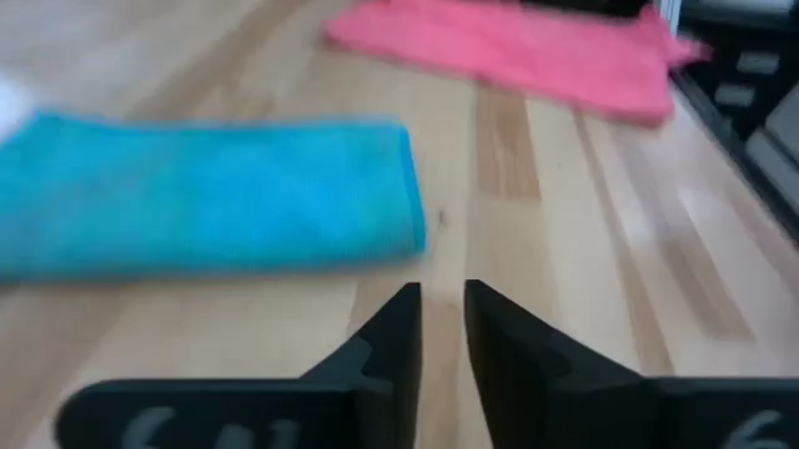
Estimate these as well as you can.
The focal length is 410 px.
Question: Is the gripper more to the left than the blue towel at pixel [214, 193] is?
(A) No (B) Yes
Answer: A

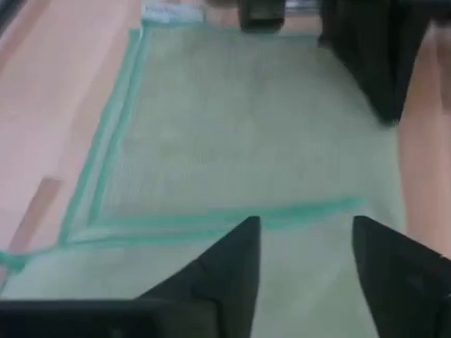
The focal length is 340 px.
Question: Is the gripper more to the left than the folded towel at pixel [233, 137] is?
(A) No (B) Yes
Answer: A

